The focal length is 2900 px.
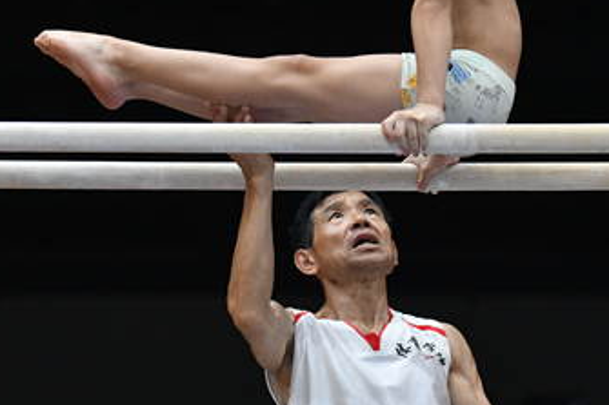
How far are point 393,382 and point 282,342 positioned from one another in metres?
0.28

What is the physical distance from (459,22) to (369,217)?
627 mm

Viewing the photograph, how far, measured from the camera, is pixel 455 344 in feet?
23.8

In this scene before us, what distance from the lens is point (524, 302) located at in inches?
1062

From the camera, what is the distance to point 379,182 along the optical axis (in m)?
7.11

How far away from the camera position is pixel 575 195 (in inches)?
1126

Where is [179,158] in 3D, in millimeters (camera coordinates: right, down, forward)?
(-780, -271, 18047)

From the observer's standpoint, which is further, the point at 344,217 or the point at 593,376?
the point at 593,376

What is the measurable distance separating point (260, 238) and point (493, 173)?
2.20 feet

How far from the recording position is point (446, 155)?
664 cm

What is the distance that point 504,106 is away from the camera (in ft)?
22.6

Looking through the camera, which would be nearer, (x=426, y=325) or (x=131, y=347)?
(x=426, y=325)

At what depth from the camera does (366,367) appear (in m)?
6.91

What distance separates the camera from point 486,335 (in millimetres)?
26864

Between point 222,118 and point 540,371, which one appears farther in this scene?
point 540,371

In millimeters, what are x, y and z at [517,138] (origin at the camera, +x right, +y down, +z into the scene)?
(459, -137, 6249)

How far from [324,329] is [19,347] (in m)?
20.0

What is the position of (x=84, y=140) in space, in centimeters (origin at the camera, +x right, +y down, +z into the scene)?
(-47, -13, 620)

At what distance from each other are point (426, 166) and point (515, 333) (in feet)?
66.3

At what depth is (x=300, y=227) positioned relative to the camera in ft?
25.6

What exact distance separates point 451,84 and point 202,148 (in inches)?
33.1
